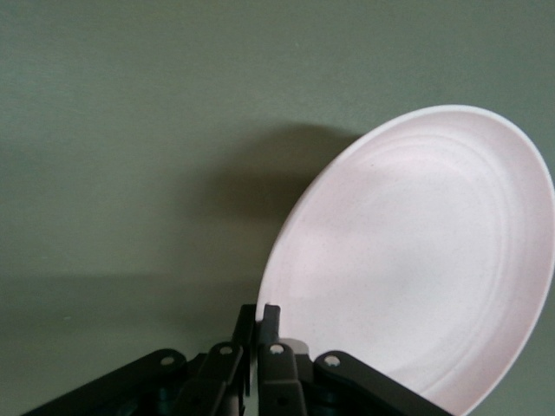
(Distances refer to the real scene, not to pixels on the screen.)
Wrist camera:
The vector from point column 58, row 319 to point column 455, row 380 has a length of 10.1 inches.
Along the camera's viewing axis, point column 120, row 109 is 7.2 inches out.
Point column 540, row 85 sits 10.7 inches from the camera.
The scene depth at point column 74, row 301 is 7.5 inches.
Point column 540, row 85 and point column 120, row 109 sit about 12.5 inches from each other.
